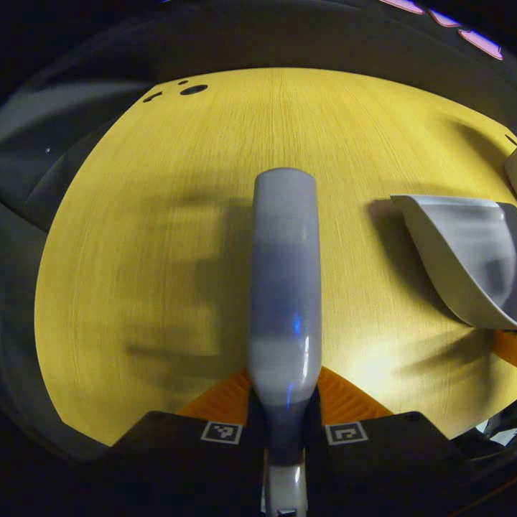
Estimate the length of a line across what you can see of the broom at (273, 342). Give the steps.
Physical size ≈ 3.2 cm
Opposite edges: (248, 342), (321, 342)
Apparent size = 321 − 248 = 73 px
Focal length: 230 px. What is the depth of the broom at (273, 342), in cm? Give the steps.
Distance from the camera = focal length × physical size ÷ apparent size = 230 × 3.2 ÷ 73 = 10.1 cm
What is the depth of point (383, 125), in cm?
23.8
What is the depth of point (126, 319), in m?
0.154
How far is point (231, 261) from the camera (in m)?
0.172
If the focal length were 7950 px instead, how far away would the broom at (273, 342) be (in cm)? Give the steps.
Distance from the camera = focal length × physical size ÷ apparent size = 7950 × 3.2 ÷ 73 = 348.5 cm
